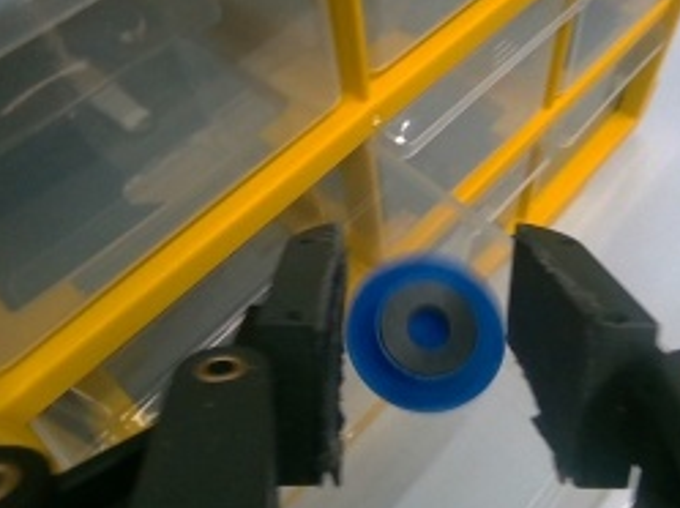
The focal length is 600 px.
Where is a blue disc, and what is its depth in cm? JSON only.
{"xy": [421, 334], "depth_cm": 8.9}
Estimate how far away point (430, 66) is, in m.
0.187
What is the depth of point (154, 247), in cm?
14.8
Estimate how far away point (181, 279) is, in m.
0.154
